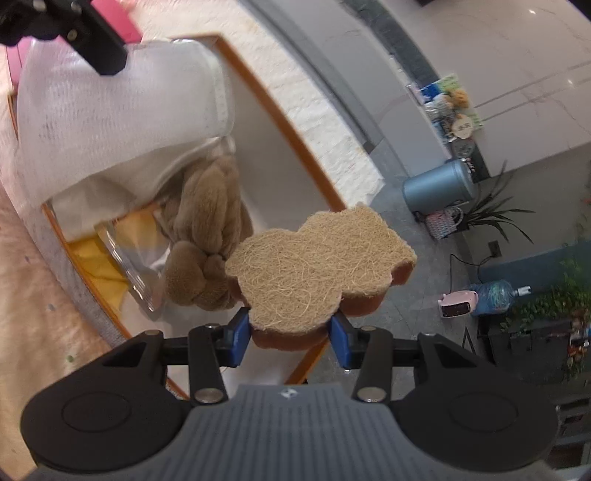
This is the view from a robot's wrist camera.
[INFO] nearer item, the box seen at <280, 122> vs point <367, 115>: box seen at <280, 122>
